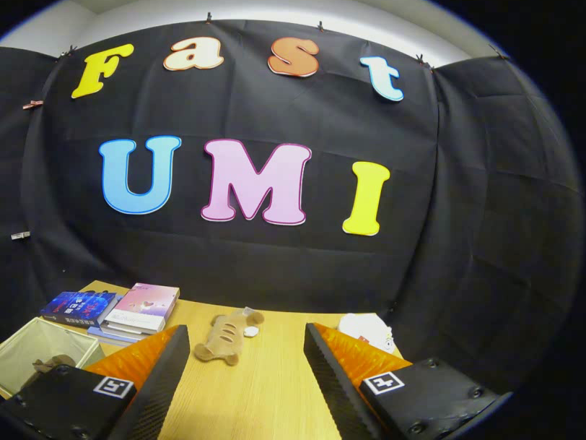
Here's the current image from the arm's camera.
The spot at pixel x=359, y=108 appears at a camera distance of 83.9 centimeters.
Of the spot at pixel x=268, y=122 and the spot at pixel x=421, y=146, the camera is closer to the spot at pixel x=268, y=122.
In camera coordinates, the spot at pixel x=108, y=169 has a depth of 70.1 centimeters.
